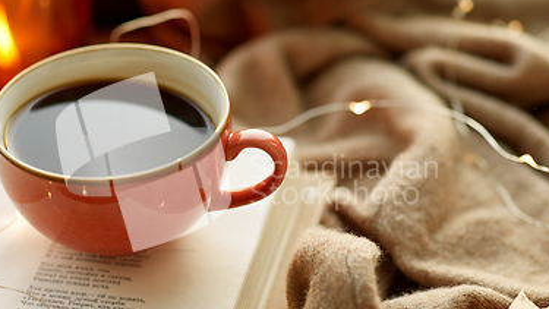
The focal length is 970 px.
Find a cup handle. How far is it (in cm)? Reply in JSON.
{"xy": [262, 185], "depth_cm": 43.3}
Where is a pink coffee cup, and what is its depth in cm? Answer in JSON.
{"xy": [129, 194], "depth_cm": 39.5}
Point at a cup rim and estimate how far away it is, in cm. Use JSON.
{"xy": [120, 177], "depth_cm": 39.0}
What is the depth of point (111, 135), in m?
0.440
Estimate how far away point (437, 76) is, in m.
0.556
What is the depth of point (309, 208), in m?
0.495
